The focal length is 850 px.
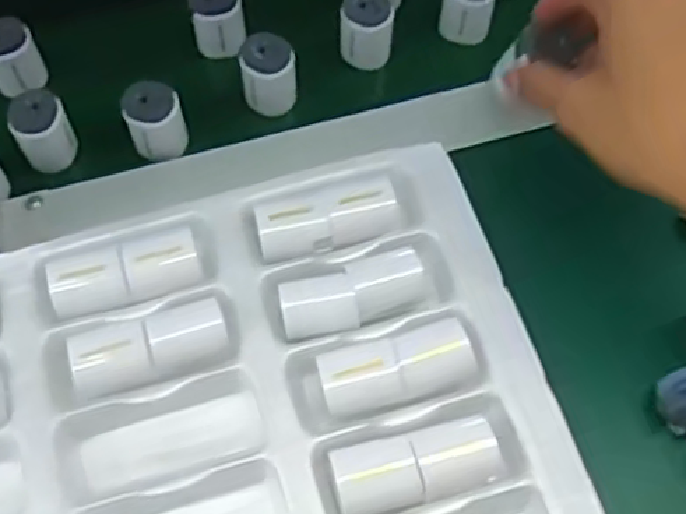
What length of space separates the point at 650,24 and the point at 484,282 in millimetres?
138

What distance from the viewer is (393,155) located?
45.6cm

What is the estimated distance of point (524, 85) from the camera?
434 millimetres

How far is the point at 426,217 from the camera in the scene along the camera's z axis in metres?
0.438

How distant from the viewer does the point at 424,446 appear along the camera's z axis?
374mm

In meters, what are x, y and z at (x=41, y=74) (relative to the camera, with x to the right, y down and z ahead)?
(-0.179, -0.108, 0.497)

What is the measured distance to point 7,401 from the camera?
1.298 ft

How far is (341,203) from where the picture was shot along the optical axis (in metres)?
0.425

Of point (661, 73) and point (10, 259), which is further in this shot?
point (10, 259)

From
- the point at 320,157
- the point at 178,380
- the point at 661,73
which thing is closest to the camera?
the point at 661,73

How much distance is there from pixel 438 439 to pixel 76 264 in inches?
7.54

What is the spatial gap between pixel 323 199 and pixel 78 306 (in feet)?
0.430

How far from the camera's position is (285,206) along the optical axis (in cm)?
42.6

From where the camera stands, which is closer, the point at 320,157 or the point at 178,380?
the point at 178,380

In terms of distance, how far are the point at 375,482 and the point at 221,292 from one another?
0.116 m

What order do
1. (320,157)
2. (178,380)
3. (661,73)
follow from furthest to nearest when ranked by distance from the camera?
1. (320,157)
2. (178,380)
3. (661,73)

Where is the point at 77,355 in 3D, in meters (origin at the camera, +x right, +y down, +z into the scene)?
(-0.122, 0.045, 0.389)

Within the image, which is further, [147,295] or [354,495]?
[147,295]

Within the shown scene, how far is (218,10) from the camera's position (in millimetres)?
491

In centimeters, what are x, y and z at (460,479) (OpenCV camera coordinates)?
(5.0, 9.6, 37.2)

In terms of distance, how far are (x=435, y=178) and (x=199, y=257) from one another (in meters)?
0.128

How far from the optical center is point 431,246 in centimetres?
43.1

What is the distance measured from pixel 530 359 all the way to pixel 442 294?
0.055m
